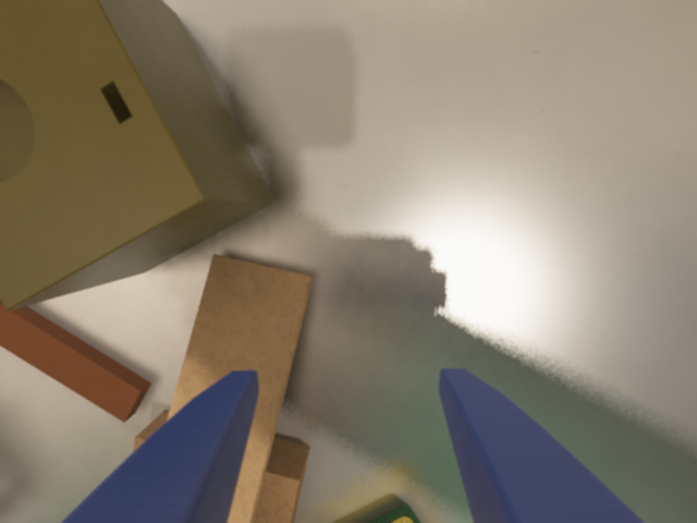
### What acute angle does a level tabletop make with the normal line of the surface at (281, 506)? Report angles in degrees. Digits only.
90

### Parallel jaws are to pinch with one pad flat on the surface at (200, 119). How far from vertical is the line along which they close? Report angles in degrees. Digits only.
90

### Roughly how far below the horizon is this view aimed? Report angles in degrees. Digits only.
80

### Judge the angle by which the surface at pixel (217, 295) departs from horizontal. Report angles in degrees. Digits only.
16

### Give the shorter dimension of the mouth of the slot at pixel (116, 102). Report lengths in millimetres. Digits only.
4

